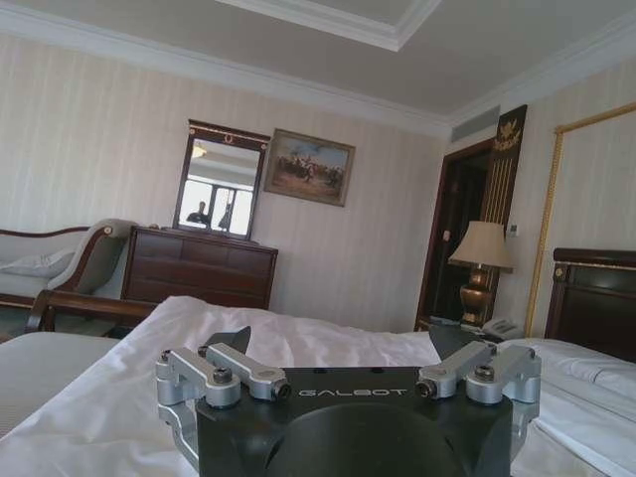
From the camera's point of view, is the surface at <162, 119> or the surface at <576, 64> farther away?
The surface at <162, 119>
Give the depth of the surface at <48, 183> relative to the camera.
3.25 m
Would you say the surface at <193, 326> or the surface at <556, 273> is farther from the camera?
The surface at <556, 273>
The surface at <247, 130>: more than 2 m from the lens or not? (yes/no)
Yes
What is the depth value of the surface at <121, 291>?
2.97 m
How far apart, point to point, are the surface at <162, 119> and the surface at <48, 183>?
1.08 m
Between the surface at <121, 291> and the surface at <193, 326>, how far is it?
2.01 m
